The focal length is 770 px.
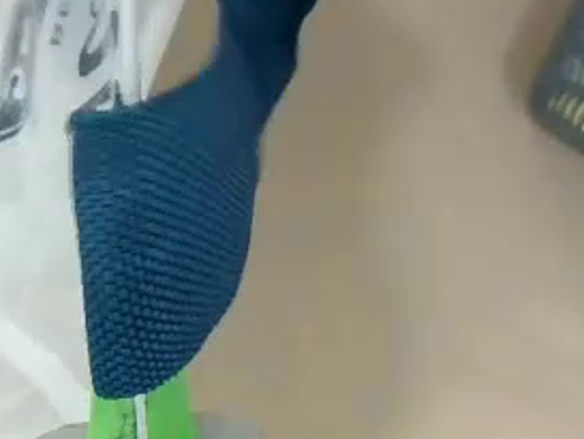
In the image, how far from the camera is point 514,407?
1.321ft

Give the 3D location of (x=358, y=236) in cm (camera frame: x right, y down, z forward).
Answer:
(3.3, 0.9, 38.4)

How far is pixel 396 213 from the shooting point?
1.247ft

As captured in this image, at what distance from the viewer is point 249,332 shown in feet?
1.306

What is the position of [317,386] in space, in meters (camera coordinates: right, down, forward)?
(0.014, 0.088, 0.404)

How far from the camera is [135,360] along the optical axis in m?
0.111

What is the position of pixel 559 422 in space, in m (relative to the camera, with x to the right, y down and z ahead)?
(0.149, 0.113, 0.404)

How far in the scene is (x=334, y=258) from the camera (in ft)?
1.270

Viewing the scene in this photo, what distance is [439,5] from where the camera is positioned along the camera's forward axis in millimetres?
356

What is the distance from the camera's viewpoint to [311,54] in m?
0.362

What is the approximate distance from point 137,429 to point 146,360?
1.1 centimetres

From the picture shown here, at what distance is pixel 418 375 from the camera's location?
0.400m

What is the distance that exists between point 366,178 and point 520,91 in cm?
8.7

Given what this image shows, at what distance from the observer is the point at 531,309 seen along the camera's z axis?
1.275ft

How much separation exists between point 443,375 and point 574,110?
16.6 cm
